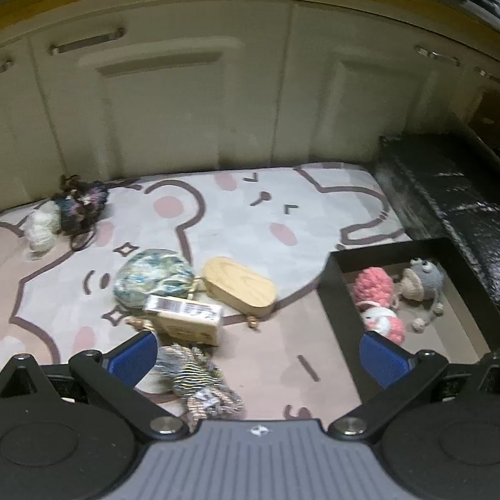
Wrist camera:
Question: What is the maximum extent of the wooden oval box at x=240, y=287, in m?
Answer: 0.094 m

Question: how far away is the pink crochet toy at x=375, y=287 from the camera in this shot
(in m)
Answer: 0.330 m

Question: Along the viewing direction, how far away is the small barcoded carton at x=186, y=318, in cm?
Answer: 28.9 cm

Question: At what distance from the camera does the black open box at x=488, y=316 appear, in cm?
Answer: 32.3 cm

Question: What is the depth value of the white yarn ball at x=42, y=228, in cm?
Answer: 37.0 cm

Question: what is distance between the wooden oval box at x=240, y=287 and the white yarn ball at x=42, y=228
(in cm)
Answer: 30.3 cm

